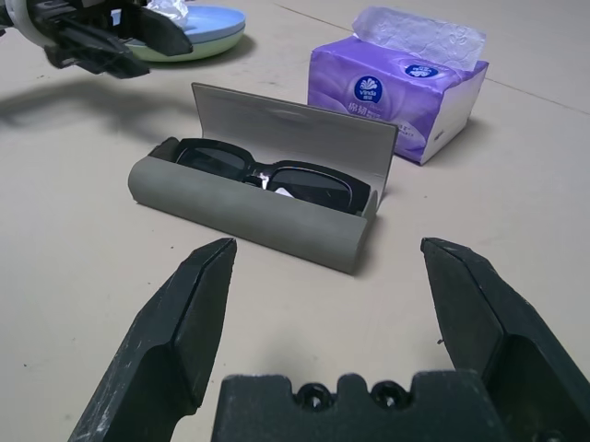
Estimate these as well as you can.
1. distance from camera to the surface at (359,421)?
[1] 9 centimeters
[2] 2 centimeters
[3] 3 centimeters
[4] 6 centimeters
4
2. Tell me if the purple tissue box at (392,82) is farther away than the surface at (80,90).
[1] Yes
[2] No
2
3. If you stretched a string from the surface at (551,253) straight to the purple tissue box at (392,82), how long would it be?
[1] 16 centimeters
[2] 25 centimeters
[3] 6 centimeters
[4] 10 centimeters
1
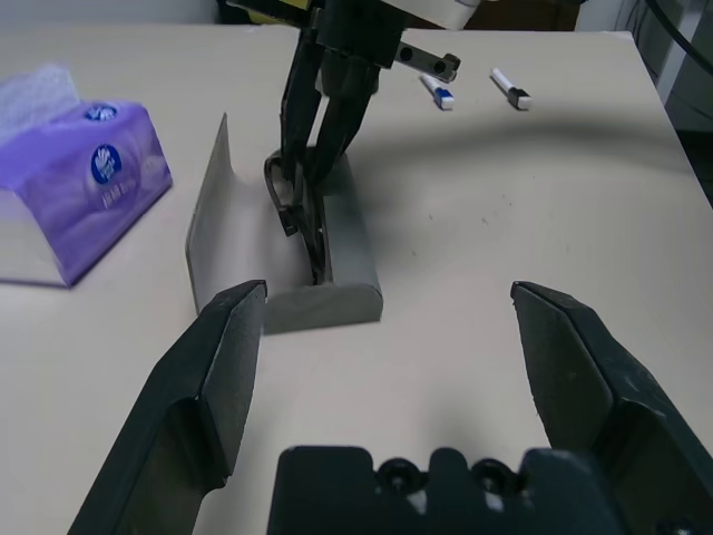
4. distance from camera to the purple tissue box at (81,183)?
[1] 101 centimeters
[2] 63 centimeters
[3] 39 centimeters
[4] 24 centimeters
4
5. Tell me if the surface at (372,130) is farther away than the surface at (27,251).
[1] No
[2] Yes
2
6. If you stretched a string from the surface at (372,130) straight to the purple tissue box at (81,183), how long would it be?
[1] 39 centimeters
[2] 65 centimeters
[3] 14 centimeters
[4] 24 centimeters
4
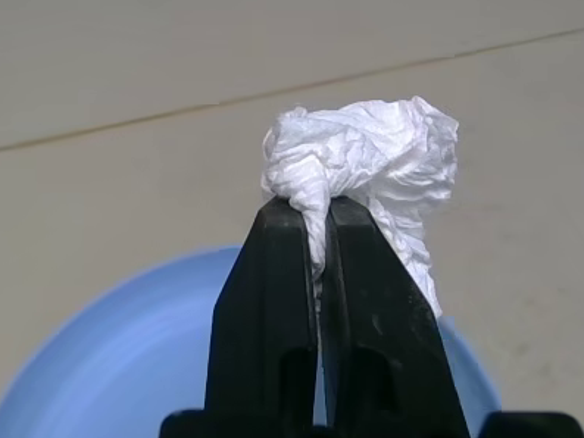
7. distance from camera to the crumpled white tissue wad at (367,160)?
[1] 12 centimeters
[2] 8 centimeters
1
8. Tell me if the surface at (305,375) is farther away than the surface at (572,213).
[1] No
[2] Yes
1
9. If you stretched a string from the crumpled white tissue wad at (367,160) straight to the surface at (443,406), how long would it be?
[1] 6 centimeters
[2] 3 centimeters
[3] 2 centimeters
1
